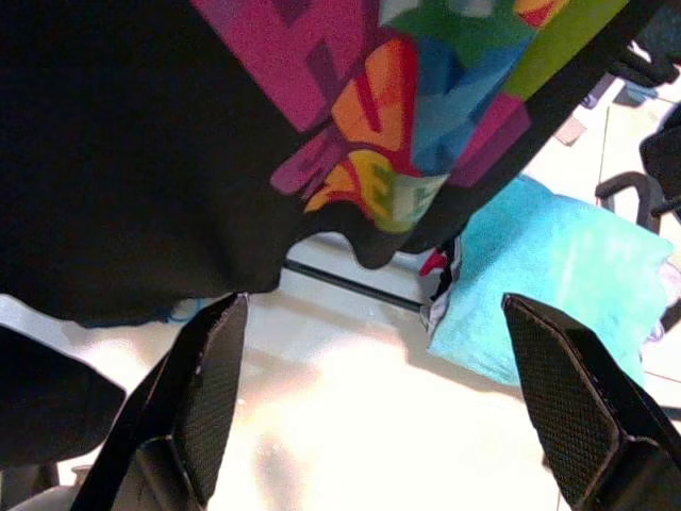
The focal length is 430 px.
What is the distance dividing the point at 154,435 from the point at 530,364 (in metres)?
0.080

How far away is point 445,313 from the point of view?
489 mm

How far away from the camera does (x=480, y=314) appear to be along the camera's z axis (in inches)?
18.20

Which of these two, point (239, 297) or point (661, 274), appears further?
point (661, 274)

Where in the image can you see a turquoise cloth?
[532,289]

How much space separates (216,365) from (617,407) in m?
0.073

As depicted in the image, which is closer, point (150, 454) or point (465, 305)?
point (150, 454)

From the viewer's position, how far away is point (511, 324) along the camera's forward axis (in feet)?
0.360

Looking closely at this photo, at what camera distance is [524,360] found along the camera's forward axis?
0.338ft

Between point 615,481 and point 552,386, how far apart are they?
0.020 meters

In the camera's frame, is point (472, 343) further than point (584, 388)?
Yes

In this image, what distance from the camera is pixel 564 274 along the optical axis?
0.453 metres

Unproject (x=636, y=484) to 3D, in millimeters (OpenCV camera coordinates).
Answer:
(48, 38, 70)

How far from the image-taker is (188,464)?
0.072 meters

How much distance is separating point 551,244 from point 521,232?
33mm

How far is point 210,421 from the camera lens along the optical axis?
8.3 centimetres

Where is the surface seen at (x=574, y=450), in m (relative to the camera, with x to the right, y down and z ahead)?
(0.044, 0.037, 0.080)

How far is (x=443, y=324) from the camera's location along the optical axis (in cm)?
49.1
